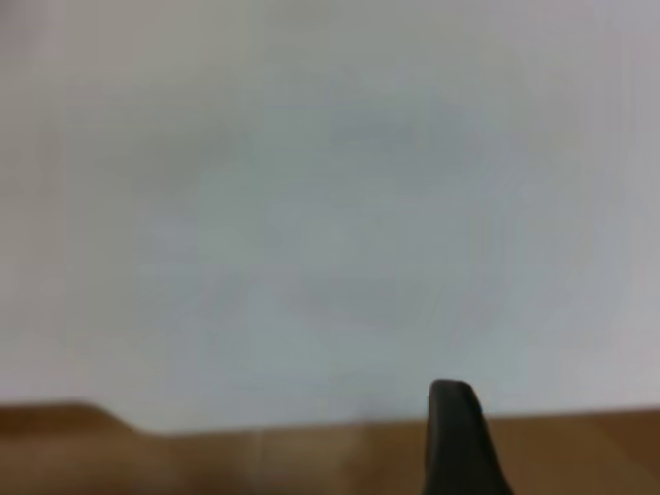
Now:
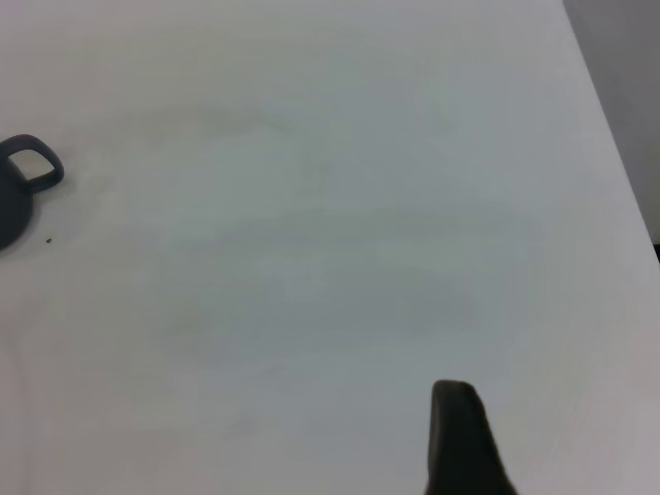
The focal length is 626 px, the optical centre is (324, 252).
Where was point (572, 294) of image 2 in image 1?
[603, 155]
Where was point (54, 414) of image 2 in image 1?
[36, 270]
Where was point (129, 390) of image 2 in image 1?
[116, 247]
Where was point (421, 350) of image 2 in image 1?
[432, 214]
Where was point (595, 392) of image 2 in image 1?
[613, 264]
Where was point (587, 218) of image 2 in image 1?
[631, 65]
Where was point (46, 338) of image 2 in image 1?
[19, 187]
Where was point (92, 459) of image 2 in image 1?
[81, 318]
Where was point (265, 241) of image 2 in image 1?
[262, 82]
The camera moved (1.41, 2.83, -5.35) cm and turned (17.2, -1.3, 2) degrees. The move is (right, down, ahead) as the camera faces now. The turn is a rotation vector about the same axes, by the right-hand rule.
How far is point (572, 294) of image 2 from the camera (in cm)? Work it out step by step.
Match in image 1: (603, 155)
Lens distortion: small
Without the rotation = (603, 155) rotated by (-17.2, 1.3, -2) degrees = (619, 334)
Parallax in x = 619 - 572 = 47 px
Pixels from centre = 619 - 324 = 295 px
Depth = (focal length * move right - pixels from centre * move ahead) / parallax = (626 * 1.41 - 295 * (-5.35)) / 47 = (882.66 - (-1578.25)) / 47 = 2460.91 / 47 = 52.4 cm
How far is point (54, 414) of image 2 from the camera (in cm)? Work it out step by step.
Match in image 1: (36, 270)
Lens distortion: small
Without the rotation = (36, 270) rotated by (-17.2, 1.3, -2) degrees = (41, 475)
Parallax in y = 475 - 414 = 61 px
Pixels from centre = 475 - 252 = 223 px
Depth = (focal length * move down - pixels from centre * move ahead) / parallax = (626 * 2.83 - 223 * (-5.35)) / 61 = (1771.58 - (-1193.05)) / 61 = 2964.63 / 61 = 48.6 cm
